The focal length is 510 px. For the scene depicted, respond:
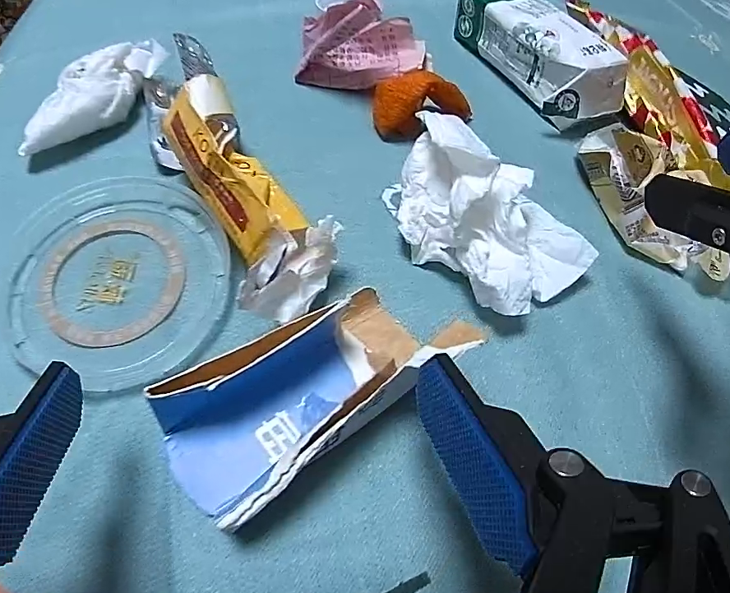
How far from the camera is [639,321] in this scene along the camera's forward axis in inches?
7.00

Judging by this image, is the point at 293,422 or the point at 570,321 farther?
the point at 570,321

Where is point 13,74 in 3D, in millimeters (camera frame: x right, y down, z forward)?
(-215, -136, 236)

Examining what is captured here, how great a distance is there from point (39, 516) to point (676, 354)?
224 mm

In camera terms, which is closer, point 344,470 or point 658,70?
point 344,470

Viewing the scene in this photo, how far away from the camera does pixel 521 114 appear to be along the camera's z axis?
0.242 m

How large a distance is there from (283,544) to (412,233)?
4.29 inches

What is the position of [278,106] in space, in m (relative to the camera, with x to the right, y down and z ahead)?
(-0.040, -0.090, 0.227)

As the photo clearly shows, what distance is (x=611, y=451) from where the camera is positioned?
14.8 centimetres

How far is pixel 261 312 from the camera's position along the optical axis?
0.146 metres

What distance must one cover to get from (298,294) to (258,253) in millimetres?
17

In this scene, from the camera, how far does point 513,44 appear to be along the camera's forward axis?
0.773 ft

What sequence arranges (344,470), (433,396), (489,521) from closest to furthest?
(489,521) < (433,396) < (344,470)

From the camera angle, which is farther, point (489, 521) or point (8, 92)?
point (8, 92)

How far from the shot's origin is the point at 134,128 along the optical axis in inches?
8.28

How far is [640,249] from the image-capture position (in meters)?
0.192

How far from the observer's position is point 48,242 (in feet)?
0.558

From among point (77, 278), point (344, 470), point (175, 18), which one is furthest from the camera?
point (175, 18)

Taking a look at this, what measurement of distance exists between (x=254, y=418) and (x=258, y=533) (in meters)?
0.035

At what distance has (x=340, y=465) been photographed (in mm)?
140

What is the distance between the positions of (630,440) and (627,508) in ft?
0.281

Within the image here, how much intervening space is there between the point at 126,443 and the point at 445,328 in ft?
0.353

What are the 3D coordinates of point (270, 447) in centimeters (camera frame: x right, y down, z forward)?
(-2.6, 4.4, 14.0)
